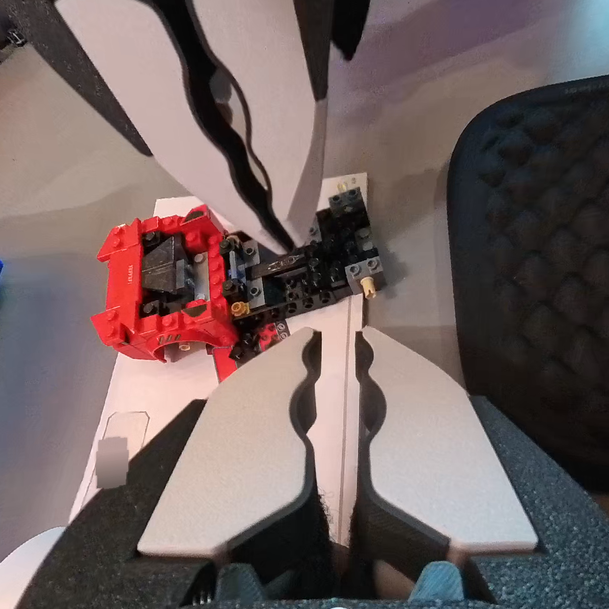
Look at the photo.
i need the depth for the spot at column 6, row 41
[A] 8.1 inches
[B] 24.6 inches
[C] 11.7 inches
[D] 17.0 inches
D
Which is closer to the camera if you compare the spot at column 125, row 298 and the spot at column 196, row 560?
[A] the spot at column 196, row 560
[B] the spot at column 125, row 298
A
Depth reading at the spot at column 86, row 362?
[A] 32.9 inches
[B] 8.5 inches
[C] 16.8 inches
[D] 4.4 inches
B
Straight-line distance, the spot at column 6, row 41 to the spot at column 115, row 154?
[A] 36.6 inches
[B] 9.3 inches
[C] 18.4 inches
[D] 4.7 inches
B
How far apart are the spot at column 125, row 298 and the spot at column 77, row 58 in real space, point to point?
[A] 5.8 inches
[B] 3.4 inches
B
Depth estimate for the spot at column 77, row 58, please.
[A] 10.5 inches
[B] 7.4 inches
[C] 5.2 inches
[D] 3.6 inches
C
Is the spot at column 170, row 84 less than 7 inches out from the lens?
[A] No
[B] Yes
B
